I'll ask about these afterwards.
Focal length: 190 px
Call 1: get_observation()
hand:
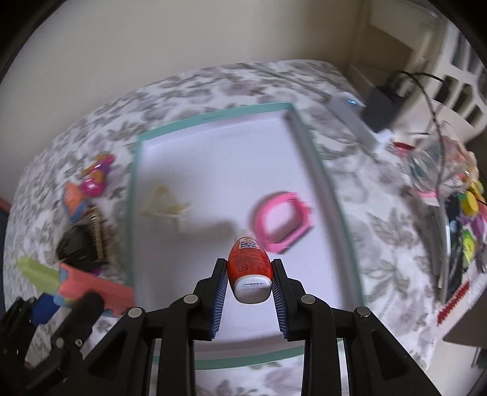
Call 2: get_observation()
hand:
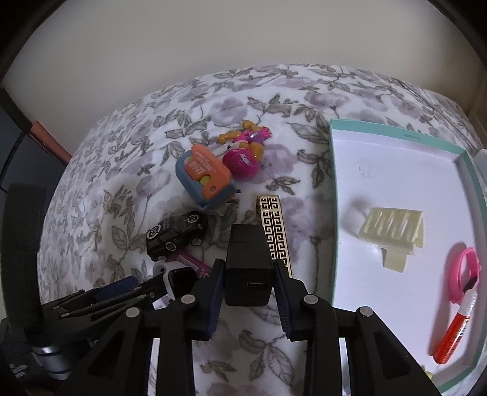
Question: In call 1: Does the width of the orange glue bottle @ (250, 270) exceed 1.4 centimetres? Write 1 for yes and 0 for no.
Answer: 1

